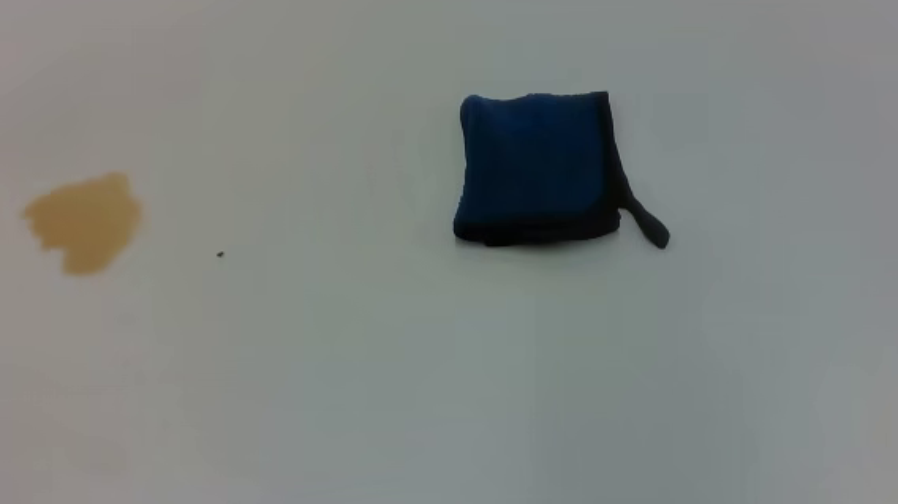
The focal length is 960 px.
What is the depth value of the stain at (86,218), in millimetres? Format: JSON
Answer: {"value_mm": 605}
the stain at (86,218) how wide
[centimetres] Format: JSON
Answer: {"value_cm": 6.1}
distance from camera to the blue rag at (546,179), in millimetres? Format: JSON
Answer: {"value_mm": 594}
